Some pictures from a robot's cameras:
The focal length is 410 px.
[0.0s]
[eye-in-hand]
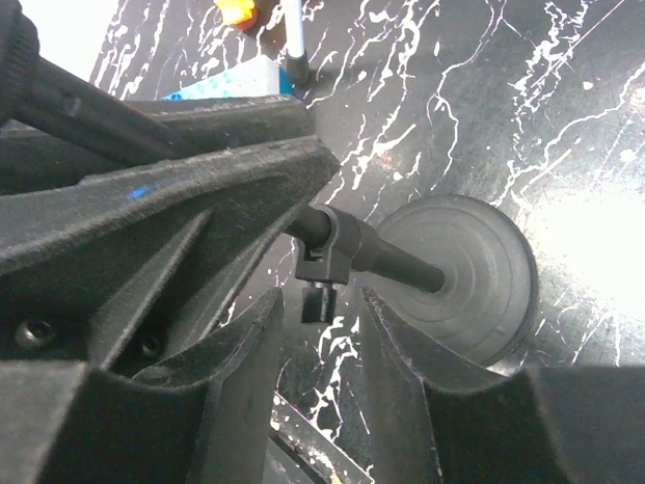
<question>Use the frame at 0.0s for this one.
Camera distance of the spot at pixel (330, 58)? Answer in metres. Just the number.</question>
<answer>0.341</answer>
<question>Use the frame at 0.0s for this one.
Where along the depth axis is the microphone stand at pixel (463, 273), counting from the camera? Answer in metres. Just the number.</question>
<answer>0.245</answer>
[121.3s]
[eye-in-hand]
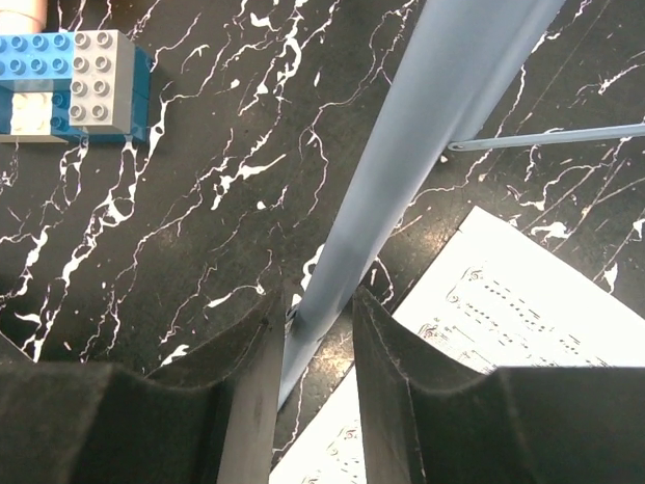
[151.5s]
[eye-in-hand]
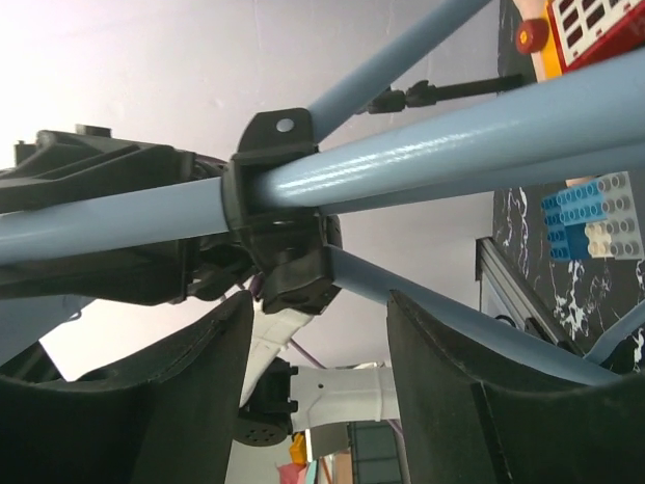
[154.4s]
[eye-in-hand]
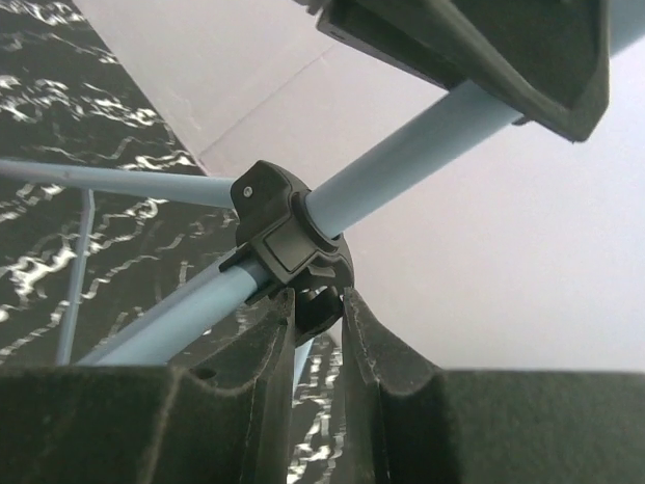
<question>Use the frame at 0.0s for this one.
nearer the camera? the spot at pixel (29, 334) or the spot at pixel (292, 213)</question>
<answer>spot at pixel (29, 334)</answer>
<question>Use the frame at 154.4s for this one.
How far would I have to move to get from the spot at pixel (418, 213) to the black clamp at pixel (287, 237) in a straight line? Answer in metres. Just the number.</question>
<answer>0.455</answer>
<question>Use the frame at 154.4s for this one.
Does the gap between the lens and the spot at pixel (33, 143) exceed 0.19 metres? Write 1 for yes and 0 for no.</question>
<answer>1</answer>
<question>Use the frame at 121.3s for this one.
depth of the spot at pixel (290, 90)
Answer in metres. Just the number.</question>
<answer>0.285</answer>
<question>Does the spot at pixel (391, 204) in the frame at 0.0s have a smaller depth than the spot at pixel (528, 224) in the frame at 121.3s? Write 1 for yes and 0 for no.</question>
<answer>0</answer>
